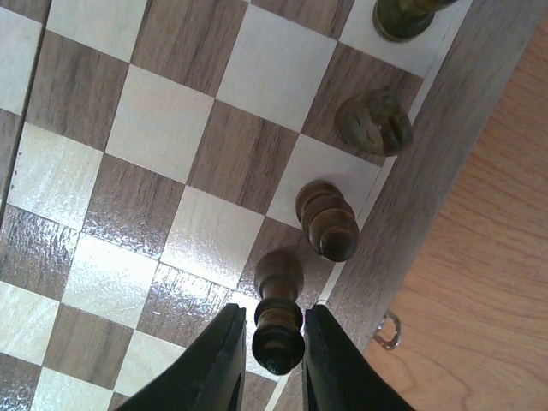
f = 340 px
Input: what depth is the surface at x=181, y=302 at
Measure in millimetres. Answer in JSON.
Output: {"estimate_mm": 125}
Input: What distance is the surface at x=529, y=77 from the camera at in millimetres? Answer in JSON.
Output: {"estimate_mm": 128}
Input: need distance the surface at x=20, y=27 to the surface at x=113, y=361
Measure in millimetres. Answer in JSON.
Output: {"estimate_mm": 122}
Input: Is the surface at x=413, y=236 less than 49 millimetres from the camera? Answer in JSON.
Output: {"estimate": false}
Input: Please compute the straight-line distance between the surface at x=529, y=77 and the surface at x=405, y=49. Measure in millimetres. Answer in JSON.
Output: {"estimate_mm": 62}
